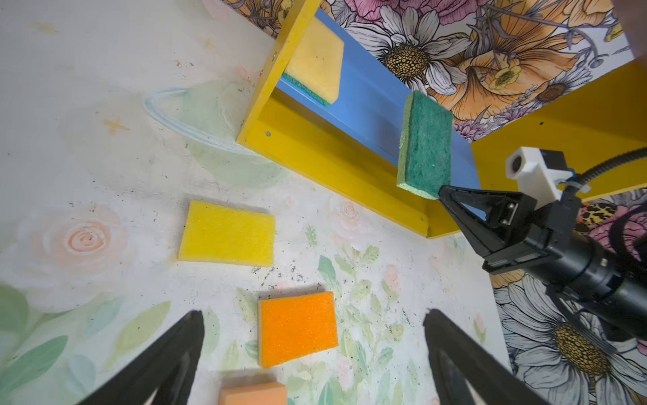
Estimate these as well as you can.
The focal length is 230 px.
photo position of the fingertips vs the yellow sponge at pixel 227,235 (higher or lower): Lower.
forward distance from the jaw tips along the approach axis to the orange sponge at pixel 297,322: 14 centimeters.
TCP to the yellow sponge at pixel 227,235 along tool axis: 18 centimeters.
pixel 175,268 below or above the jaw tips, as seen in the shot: Above.
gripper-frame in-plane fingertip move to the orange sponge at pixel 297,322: Left: 2 centimeters, down: 19 centimeters.
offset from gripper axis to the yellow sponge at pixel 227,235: Left: 11 centimeters, down: 9 centimeters.
